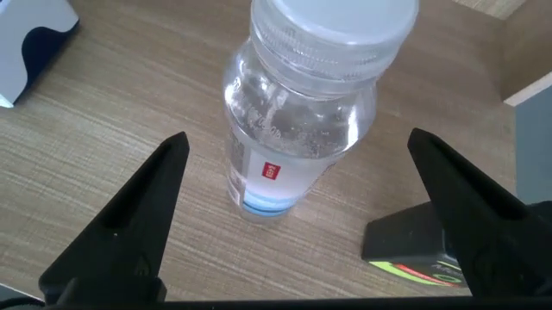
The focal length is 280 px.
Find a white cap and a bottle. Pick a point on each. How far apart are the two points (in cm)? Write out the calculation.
White cap: at (334, 39), depth ≈ 6.0 cm
Bottle: at (309, 63), depth ≈ 6.7 cm
Offset across the image ≈ 0.6 cm
Depth offset = 6.7 - 6.0 = 0.7 cm
Total distance = √(offset across the image² + depth offset²) = √(0.6² + 0.7²) = 0.9 cm
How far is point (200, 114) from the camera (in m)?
0.27
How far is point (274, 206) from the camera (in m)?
0.17
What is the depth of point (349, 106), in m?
0.09
